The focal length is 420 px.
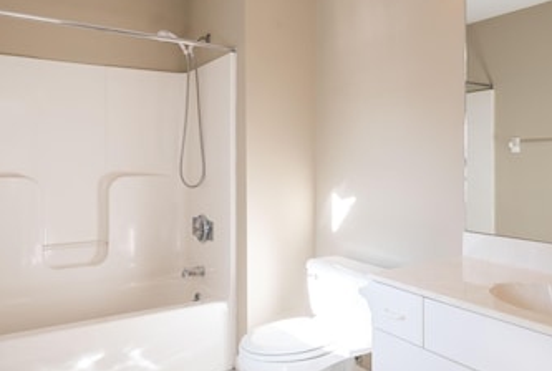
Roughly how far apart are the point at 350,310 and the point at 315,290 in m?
0.24

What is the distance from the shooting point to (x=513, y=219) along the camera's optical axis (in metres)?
1.77

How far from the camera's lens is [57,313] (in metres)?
2.59

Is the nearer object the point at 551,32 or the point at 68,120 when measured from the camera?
the point at 551,32

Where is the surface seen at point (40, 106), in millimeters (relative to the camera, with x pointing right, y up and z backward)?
(-1554, 521, -2578)

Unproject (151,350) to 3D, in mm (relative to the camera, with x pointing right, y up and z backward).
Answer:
(-684, -876, -2291)

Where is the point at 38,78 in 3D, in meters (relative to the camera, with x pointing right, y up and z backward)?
(-1.56, 0.70, -2.56)

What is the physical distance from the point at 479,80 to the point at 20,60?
103 inches

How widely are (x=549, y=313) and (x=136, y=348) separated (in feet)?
6.06

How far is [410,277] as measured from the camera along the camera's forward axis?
1599mm

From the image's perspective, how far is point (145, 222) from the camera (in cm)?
299

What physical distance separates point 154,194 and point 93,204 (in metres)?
0.43

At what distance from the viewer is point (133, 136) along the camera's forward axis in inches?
116

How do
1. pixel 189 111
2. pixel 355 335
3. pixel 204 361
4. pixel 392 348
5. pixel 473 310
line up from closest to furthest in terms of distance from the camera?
1. pixel 473 310
2. pixel 392 348
3. pixel 355 335
4. pixel 204 361
5. pixel 189 111

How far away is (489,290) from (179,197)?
86.4 inches

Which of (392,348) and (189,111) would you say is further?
(189,111)

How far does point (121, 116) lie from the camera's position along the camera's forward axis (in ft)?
9.45

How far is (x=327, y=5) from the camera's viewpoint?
8.27ft

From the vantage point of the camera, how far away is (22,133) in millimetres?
2533

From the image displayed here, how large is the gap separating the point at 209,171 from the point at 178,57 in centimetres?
100

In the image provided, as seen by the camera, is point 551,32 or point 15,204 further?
point 15,204

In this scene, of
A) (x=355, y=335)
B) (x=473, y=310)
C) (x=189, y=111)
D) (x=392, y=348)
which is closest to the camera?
(x=473, y=310)

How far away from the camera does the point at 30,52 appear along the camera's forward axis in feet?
8.40
